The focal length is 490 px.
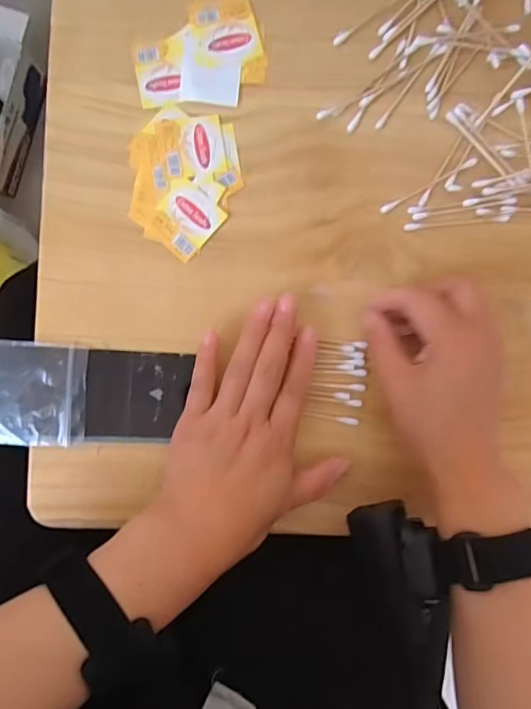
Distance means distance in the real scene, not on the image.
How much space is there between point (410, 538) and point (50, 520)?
232mm

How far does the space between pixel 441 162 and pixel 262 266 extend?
0.14 metres

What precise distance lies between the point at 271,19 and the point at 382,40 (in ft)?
0.25

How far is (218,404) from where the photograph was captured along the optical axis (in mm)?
307

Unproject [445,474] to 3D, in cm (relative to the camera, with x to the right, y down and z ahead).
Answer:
(9.8, 6.5, 27.0)

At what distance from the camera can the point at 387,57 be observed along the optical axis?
0.33 meters

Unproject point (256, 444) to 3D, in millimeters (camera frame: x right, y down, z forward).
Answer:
(-6, 54, 298)

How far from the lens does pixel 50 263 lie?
320 mm

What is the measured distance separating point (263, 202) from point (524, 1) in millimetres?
228

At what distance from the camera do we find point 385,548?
0.903ft

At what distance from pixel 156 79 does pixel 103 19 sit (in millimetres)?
52

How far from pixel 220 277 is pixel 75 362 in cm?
11.0

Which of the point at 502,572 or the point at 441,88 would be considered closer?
the point at 502,572

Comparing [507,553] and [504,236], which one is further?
[504,236]

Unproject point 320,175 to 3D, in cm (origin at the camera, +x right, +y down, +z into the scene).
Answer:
(3.7, -12.0, 32.7)

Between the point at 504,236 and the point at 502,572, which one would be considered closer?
the point at 502,572

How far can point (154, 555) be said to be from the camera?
0.834 ft

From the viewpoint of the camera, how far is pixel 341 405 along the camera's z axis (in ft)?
1.09

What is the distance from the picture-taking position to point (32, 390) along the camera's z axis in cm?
31.8

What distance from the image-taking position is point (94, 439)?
1.063 feet

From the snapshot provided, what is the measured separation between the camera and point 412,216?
0.33 m
